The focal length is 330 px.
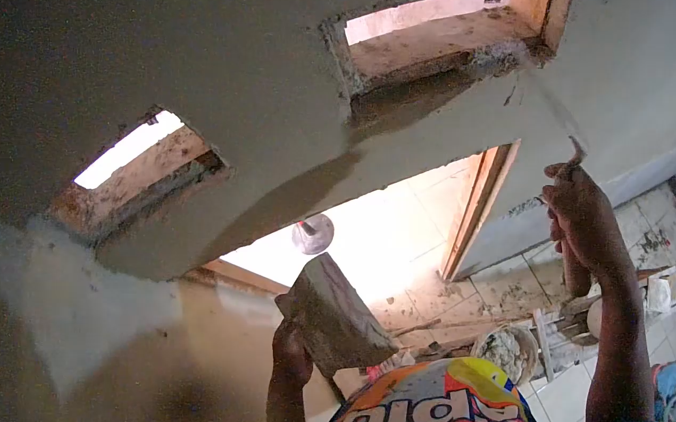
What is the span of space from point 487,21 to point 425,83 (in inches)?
6.39

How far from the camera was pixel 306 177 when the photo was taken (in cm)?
50.9

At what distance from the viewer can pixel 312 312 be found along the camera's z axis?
521 millimetres

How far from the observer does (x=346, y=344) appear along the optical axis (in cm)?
50.1

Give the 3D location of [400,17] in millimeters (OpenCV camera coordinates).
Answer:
(328, -1143, 1639)

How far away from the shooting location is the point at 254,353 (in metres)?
0.86

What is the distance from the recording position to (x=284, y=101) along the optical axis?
0.35m

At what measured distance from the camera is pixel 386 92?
0.42 metres

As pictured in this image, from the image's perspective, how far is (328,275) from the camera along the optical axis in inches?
22.41

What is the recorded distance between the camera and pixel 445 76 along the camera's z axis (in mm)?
418

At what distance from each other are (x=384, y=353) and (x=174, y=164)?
45.4cm

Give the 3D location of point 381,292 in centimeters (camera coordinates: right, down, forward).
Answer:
(31.9, 60.2, 235.9)

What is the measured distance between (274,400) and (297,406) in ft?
0.12

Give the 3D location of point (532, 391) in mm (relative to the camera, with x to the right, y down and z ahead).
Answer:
(1293, 1198, 1659)

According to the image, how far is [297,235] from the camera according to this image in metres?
2.52

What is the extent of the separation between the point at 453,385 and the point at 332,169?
14.07 inches
